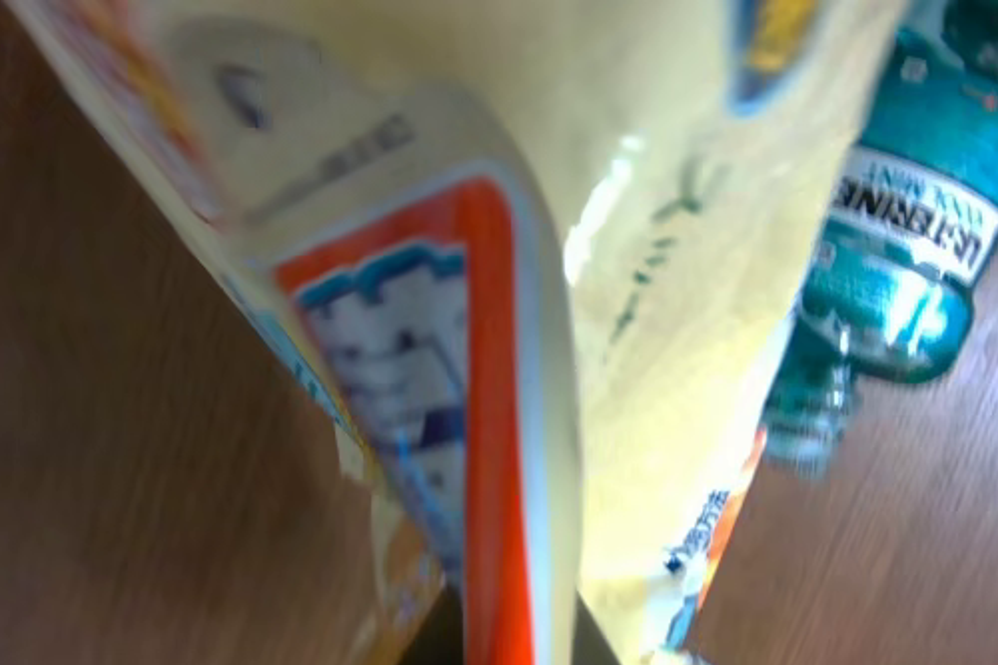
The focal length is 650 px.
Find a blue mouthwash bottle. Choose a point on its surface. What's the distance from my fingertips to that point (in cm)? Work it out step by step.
Where the fingertips would meet: at (503, 595), depth ≈ 9.5 cm
Blue mouthwash bottle: at (997, 68), depth ≈ 20.1 cm
Forward = object depth - fingertip depth = 20.1 - 9.5 = 10.6 cm
Right of the fingertips ≈ 15.5 cm
Down from the fingertips ≈ -12.6 cm
Straight-line distance = √(forward² + right² + down²) = √(10.6² + 15.5² + (-12.6)²) = 22.6 cm
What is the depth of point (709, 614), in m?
0.253
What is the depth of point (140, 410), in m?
0.256
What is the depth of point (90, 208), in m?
0.251
